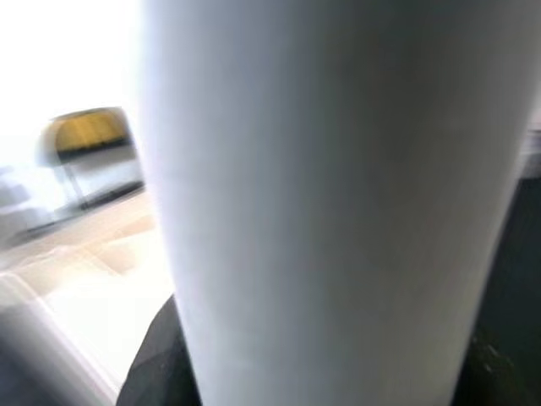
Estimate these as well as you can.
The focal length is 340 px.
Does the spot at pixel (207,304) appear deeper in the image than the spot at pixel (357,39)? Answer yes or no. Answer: Yes
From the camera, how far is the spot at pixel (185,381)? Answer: The spot at pixel (185,381) sits about 0.063 m away.
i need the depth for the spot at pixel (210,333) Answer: About 0.061 m.
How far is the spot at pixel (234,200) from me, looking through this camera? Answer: I'd say 0.048 m.
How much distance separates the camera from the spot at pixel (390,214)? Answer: 0.046 m from the camera.
